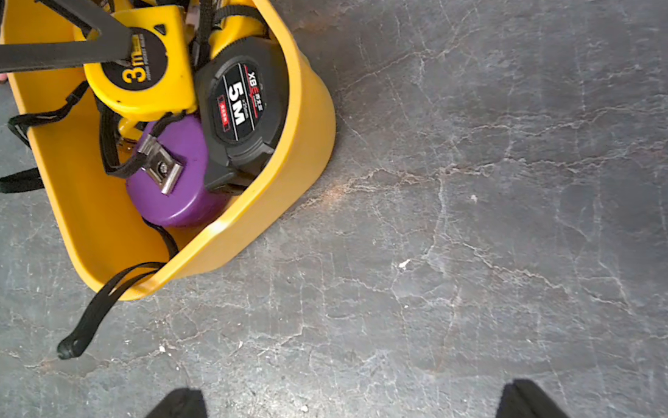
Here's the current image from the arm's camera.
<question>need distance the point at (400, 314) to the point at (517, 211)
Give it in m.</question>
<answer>Straight-line distance, the point at (400, 314) to the point at (517, 211): 0.076 m.</answer>
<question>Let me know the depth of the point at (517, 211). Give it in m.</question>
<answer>Seen from the camera, the point at (517, 211) lies at a depth of 0.193 m.</answer>
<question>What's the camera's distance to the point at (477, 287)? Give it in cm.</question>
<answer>Measured from the camera, the point at (477, 287) is 19.9 cm away.</answer>
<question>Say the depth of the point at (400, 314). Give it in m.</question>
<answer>In camera coordinates, the point at (400, 314) has a depth of 0.215 m.</answer>
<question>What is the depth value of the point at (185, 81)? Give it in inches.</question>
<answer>The distance between the lens and the point at (185, 81) is 9.6 in.</answer>
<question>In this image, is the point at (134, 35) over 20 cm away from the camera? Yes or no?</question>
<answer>yes</answer>
